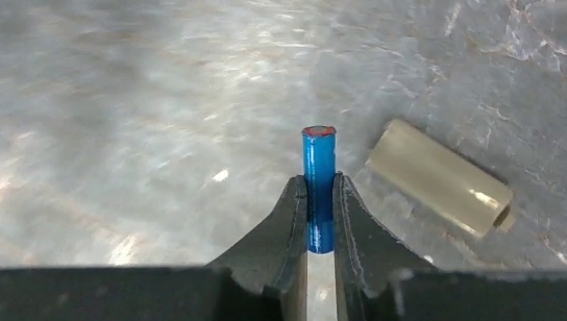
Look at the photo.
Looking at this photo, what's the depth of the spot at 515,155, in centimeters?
17.2 cm
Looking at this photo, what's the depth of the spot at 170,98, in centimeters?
20.5 cm
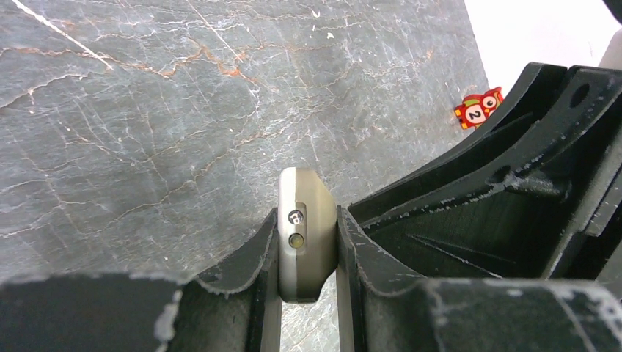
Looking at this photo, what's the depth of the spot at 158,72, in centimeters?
19.1 cm
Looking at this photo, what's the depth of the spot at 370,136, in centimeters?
32.8 cm
